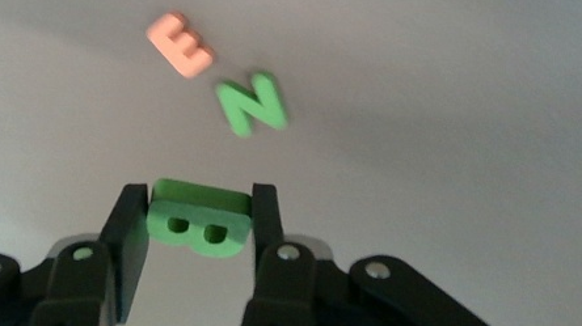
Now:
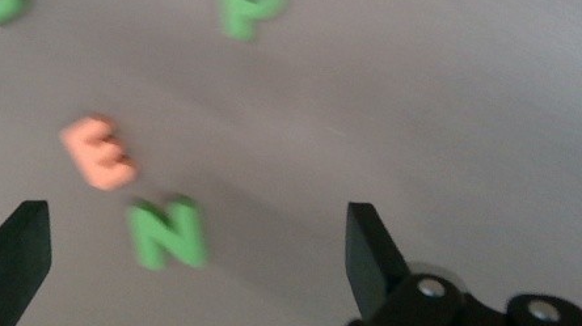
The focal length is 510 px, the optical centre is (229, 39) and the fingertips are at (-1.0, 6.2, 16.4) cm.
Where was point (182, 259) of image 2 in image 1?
[269, 124]
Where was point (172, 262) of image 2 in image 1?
[260, 128]
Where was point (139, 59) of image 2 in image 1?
out of view
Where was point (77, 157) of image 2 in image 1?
[163, 52]
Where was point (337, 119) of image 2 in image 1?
out of view
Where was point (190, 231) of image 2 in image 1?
[271, 98]
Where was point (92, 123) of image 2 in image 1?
[169, 20]
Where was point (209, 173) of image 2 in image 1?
[278, 46]
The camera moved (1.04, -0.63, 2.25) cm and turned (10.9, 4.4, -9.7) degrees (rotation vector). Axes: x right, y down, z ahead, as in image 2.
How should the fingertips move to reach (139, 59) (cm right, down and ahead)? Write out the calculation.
Same point in image 1: out of view, so can't triangulate
Depth ≈ 23.5 cm
Right of the camera = (x - centre x) · depth / focal length = (139 - 229) · 23.5 / 510 = -4.1 cm
Down from the camera = (y - centre y) · depth / focal length = (59 - 39) · 23.5 / 510 = 0.9 cm
From the fingertips = (right, down, depth) - fingertips = (-4.1, 0.9, 23.5) - (-1.0, 6.2, 16.4) = (-3.1, -5.3, 7.1) cm
Is that point where the fingertips would close? no
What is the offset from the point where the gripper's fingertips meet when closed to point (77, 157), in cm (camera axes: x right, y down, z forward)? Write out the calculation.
Same point in image 1: (163, 52)
Lens distortion: small
Without the rotation = (163, 52) rotated by (-10.9, -4.4, 9.7) degrees = (111, 136)
Parallax in x = 111 - 77 = 34 px
Pixels from centre = 111 - 229 = -118 px
Depth = (focal length · move right - pixels from centre · move ahead) / parallax = (510 · 1.04 - (-118) · 2.25) / 34 = (530.4 - (-265.5)) / 34 = 795.9 / 34 = 23.4 cm
Right of the camera = (x - centre x) · depth / focal length = (77 - 229) · 23.4 / 510 = -7.0 cm
Down from the camera = (y - centre y) · depth / focal length = (157 - 39) · 23.4 / 510 = 5.4 cm
From the fingertips = (right, down, depth) - fingertips = (-7.0, 5.4, 23.4) - (-1.0, 6.2, 16.4) = (-6.0, -0.8, 7.0) cm
Is that point where the fingertips would close? no
